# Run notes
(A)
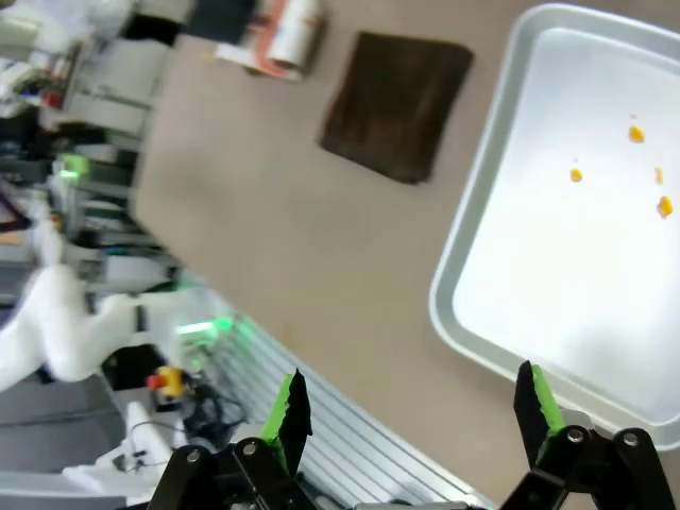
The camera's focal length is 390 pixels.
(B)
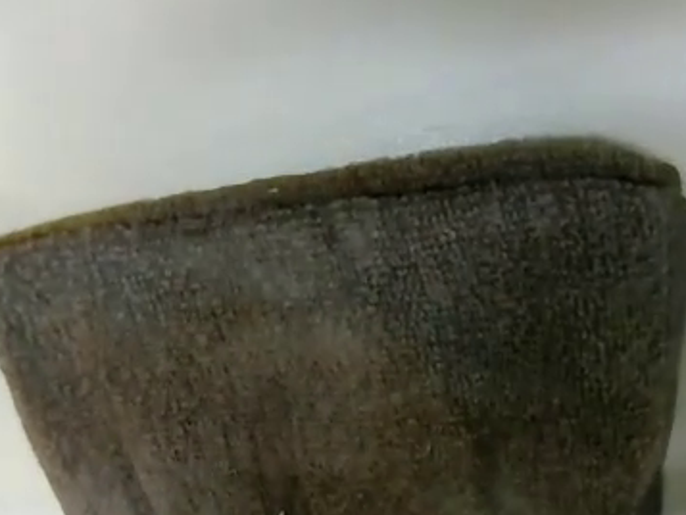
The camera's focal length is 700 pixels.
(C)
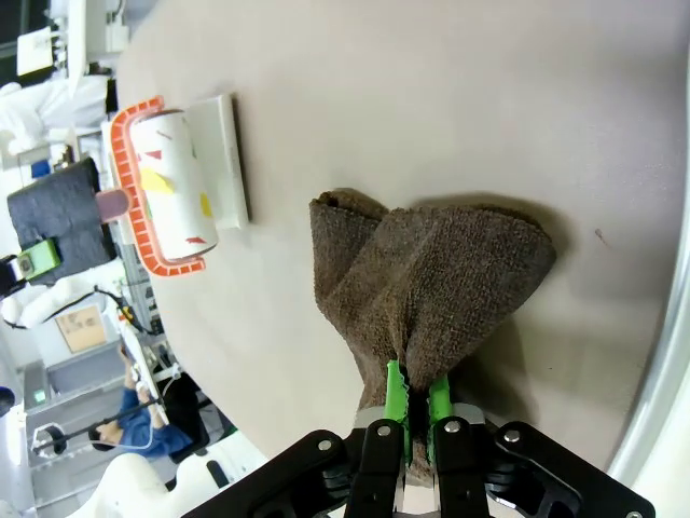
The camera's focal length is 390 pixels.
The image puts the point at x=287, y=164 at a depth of 24.9 cm.
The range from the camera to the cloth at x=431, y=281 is 13.7 cm.
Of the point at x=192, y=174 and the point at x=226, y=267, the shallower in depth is the point at x=192, y=174.
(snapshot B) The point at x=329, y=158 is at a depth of 13.5 cm.
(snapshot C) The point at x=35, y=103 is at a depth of 144.5 cm.
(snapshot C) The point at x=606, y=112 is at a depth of 10.3 cm.
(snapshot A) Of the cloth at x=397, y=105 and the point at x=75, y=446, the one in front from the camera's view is the cloth at x=397, y=105.
